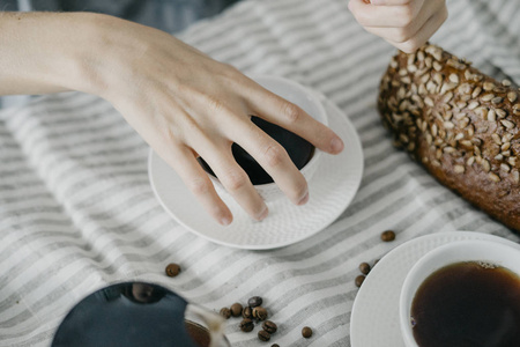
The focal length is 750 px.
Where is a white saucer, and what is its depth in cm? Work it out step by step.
Location: (282, 212)
Edges: (176, 219), (361, 179)
Size in pixels = √((361 − 176)² + (219 − 179)²) = 189 px
True size ≈ 13.8 cm
Distance = focal length × true size / size in pixels = 750 × 13.8 / 189 = 54.8 cm
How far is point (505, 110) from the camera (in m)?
0.525
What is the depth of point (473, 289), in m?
0.462
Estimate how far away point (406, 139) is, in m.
0.601
